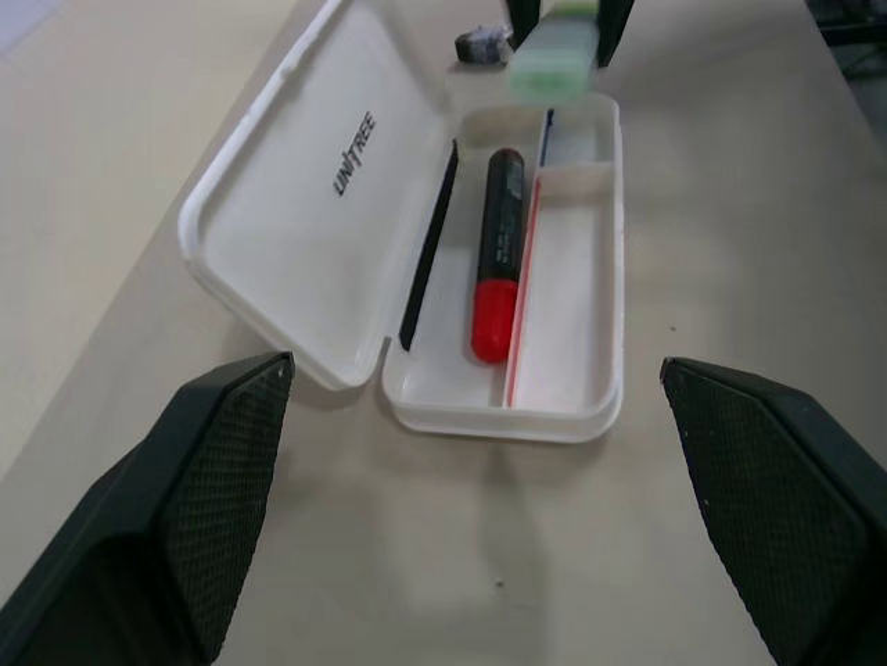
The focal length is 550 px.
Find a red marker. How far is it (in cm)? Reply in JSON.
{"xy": [503, 207], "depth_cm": 25.4}
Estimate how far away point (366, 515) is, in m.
0.20
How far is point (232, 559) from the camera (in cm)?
7.2
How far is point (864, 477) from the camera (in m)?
0.06
